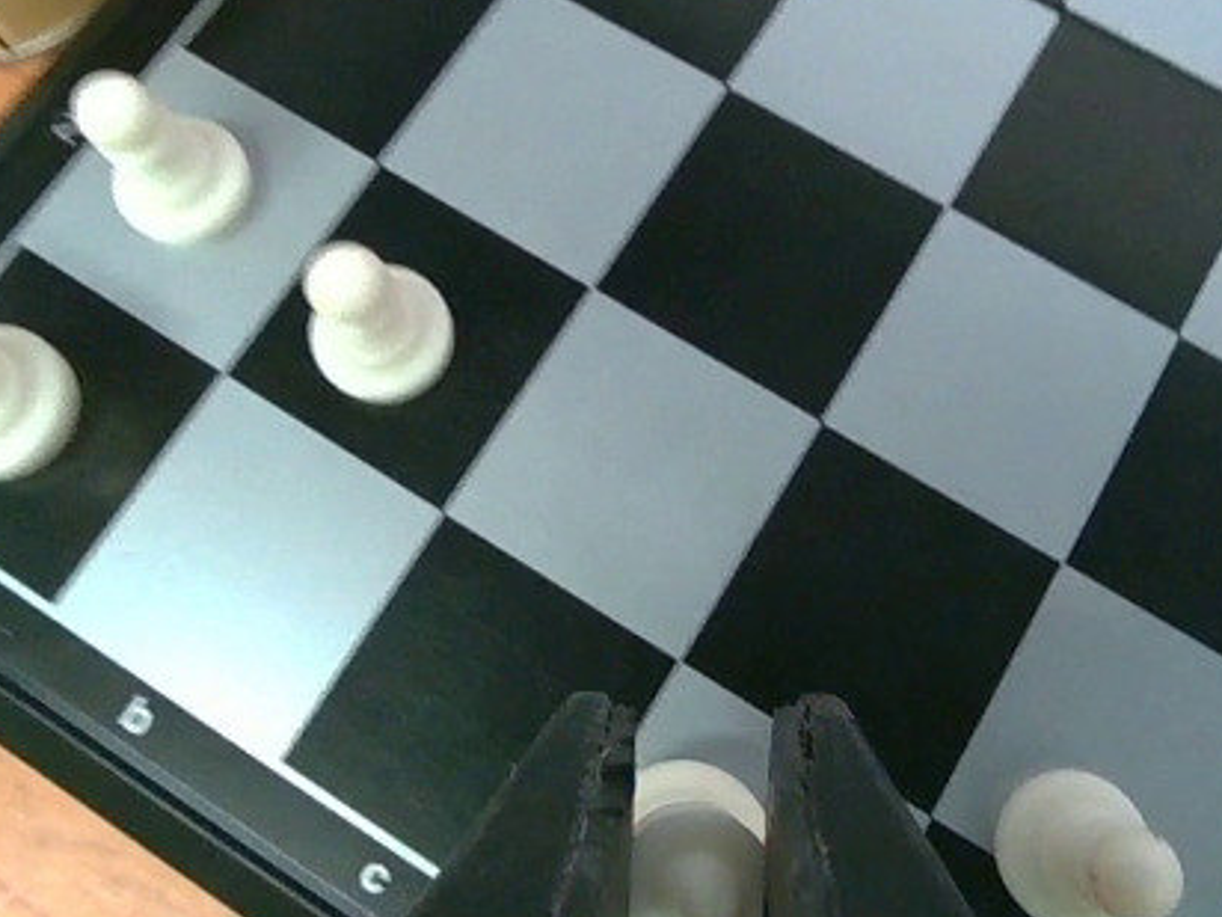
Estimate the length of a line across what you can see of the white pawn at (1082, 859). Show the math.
Actual size ≈ 1.5 cm
Opposite edges: (1024, 911), (1136, 813)
Apparent size = sqrt((1136 - 1024)^2 + (911 - 813)^2) = 149 px
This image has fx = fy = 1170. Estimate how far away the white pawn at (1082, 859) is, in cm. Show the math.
Distance = focal length * actual size / apparent size = 1170 * 1.5 / 149 = 11.8 cm
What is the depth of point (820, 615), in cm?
12.9
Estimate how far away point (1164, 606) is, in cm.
13.0
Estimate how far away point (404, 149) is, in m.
0.144
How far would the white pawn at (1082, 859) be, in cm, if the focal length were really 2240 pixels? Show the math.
Distance = focal length * actual size / apparent size = 2240 * 1.5 / 149 = 22.6 cm
